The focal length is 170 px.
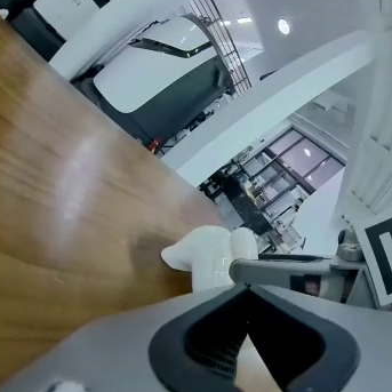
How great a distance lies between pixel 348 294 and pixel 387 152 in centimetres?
290.4

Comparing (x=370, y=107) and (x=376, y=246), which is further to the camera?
(x=370, y=107)

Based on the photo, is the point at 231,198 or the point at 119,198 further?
the point at 231,198

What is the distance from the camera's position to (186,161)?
1.011m

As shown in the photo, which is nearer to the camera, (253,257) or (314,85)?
(253,257)

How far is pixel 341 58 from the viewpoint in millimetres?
732

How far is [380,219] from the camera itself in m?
0.078

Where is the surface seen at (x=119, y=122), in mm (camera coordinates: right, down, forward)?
(-526, -480, 1129)

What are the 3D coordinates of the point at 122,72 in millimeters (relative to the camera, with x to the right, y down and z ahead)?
(-498, -761, 977)

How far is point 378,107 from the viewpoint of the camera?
1189 millimetres

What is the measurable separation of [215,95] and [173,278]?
1.349 m

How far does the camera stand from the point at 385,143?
1408 mm

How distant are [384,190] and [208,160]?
3199 mm

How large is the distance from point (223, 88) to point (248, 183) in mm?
822

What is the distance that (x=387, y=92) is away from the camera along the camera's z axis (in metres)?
1.005

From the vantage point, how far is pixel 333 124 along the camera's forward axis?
441.7 centimetres

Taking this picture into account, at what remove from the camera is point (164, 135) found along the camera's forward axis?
1311 millimetres

